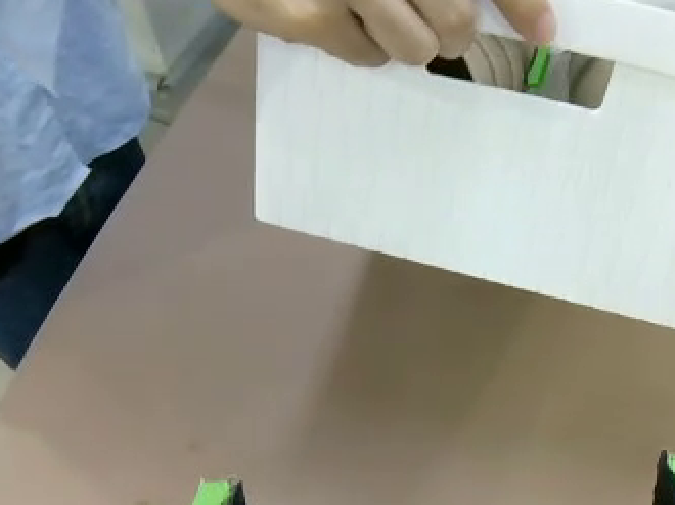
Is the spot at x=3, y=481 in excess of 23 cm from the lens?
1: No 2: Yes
2
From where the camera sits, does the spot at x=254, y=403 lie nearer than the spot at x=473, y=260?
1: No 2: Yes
1
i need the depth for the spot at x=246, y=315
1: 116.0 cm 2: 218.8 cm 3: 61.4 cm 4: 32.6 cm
3
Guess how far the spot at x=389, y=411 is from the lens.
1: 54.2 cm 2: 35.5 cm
1
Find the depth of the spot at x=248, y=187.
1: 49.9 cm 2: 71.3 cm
2
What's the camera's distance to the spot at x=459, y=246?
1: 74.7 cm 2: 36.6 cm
2
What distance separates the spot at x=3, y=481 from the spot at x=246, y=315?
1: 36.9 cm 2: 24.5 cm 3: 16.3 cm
2
